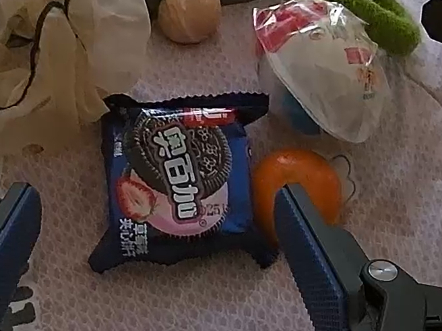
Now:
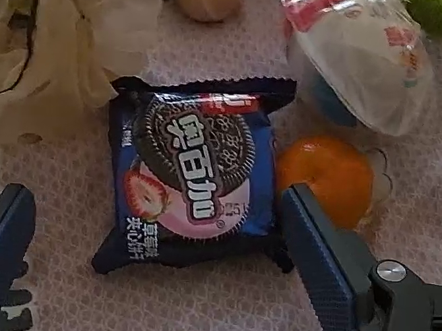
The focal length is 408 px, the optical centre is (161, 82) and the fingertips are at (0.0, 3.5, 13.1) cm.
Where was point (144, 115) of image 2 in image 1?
[132, 128]
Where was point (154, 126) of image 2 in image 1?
[142, 137]
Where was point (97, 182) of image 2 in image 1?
[90, 188]
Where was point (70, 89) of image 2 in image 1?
[68, 105]
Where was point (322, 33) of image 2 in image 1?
[289, 53]
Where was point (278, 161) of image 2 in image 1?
[255, 168]
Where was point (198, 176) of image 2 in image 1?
[181, 181]
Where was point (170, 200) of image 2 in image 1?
[157, 203]
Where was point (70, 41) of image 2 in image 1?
[68, 63]
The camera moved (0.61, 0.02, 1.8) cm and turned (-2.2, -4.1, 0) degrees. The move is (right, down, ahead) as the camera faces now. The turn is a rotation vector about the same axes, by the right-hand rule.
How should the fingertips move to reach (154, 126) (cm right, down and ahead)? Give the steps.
Same point in image 1: (142, 137)
Lens distortion: small
Corrected for the turn = (142, 137) rotated by (2.2, 4.1, 0) degrees = (171, 121)
Disparity in x = 171 - 154 = 17 px
Pixels from centre = 171 - 161 = 10 px
Depth = (focal length * move right - pixels from centre * move ahead) / disparity = (408 * 0.61 - 10 * 1.8) / 17 = (248.88 - 18) / 17 = 230.88 / 17 = 13.6 cm
Right of the camera = (x - centre x) * depth / focal length = (154 - 161) * 13.6 / 408 = -0.2 cm
Down from the camera = (y - centre y) * depth / focal length = (126 - 82) * 13.6 / 408 = 1.5 cm
Offset = (right, down, depth) - fingertips = (-0.2, 1.5, 13.6) - (0.0, 3.5, 13.1) = (-0.2, -2.0, 0.5) cm
Between the fingers? maybe
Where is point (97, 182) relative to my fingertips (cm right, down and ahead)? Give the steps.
Same point in image 1: (90, 188)
Lens distortion: small
Corrected for the turn = (90, 188) rotated by (2.2, 4.1, 0) degrees = (120, 170)
Disparity in x = 120 - 97 = 23 px
Pixels from centre = 120 - 161 = -41 px
Depth = (focal length * move right - pixels from centre * move ahead) / disparity = (408 * 0.61 - (-41) * 1.8) / 23 = (248.88 - (-73.8)) / 23 = 322.68 / 23 = 14.0 cm
Right of the camera = (x - centre x) * depth / focal length = (97 - 161) * 14.0 / 408 = -2.2 cm
Down from the camera = (y - centre y) * depth / focal length = (182 - 82) * 14.0 / 408 = 3.4 cm
Offset = (right, down, depth) - fingertips = (-2.2, 3.4, 14.0) - (0.0, 3.5, 13.1) = (-2.2, -0.1, 0.9) cm
Between the fingers? maybe
